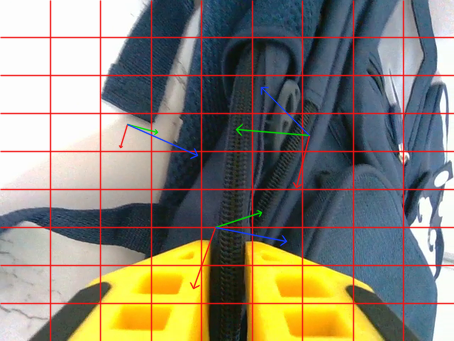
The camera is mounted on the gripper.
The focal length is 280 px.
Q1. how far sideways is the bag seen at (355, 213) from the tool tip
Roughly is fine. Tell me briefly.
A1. Approximately 7 cm right.

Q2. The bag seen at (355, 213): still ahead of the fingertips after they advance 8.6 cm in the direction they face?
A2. no

